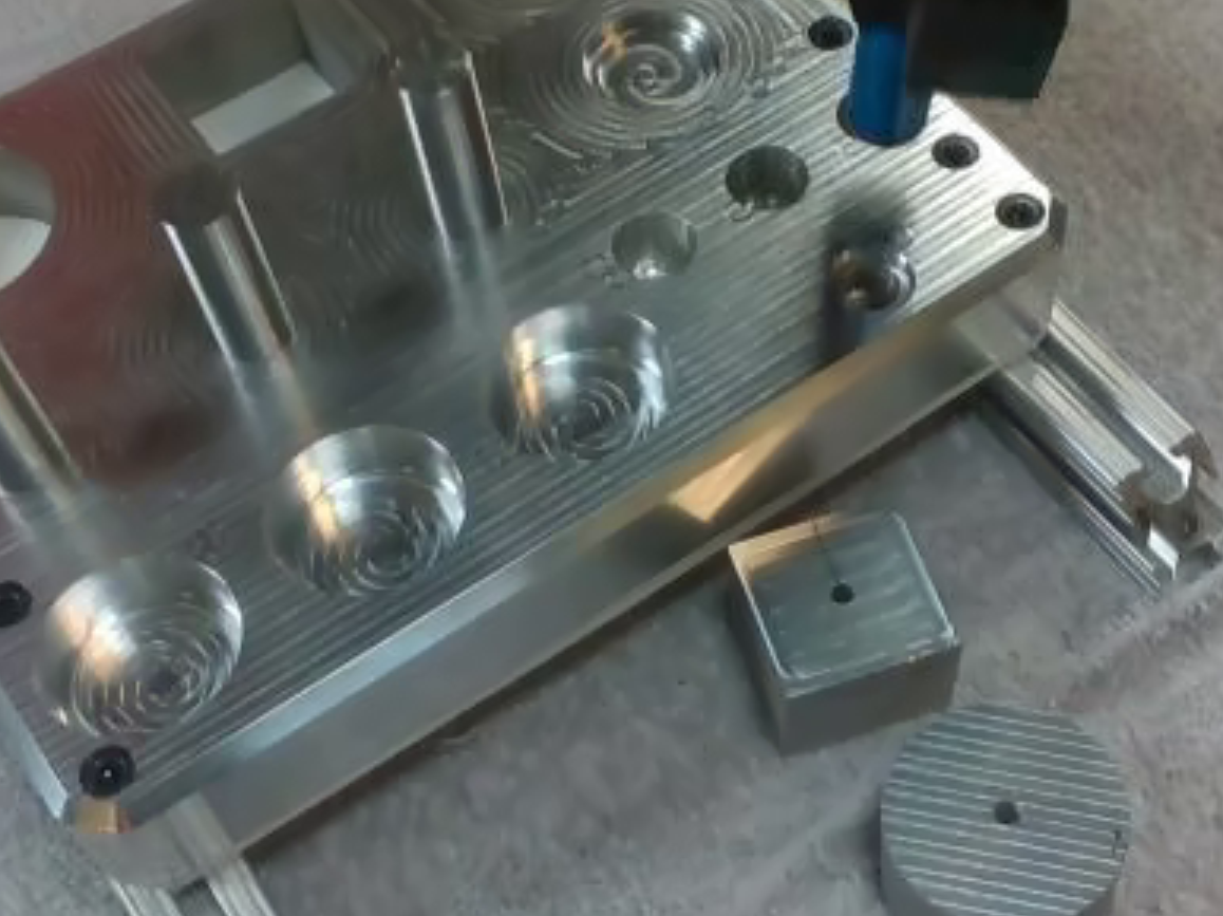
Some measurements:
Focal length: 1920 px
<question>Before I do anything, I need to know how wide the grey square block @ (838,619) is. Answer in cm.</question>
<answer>4.1 centimeters</answer>
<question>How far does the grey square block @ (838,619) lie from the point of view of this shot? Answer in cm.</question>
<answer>40.4 centimeters</answer>
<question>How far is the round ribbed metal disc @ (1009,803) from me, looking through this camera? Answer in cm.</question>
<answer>38.2 centimeters</answer>
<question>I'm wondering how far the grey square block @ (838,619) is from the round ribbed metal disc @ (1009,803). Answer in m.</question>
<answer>0.053 meters</answer>
